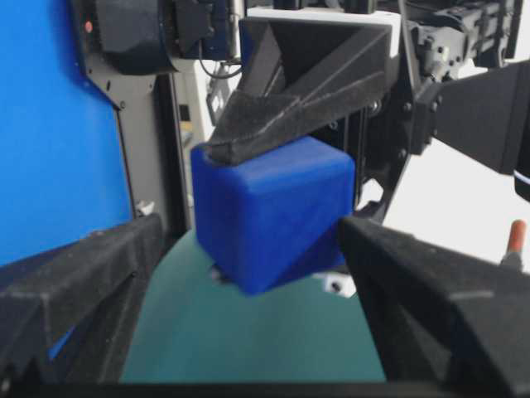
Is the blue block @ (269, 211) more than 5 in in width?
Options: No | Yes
No
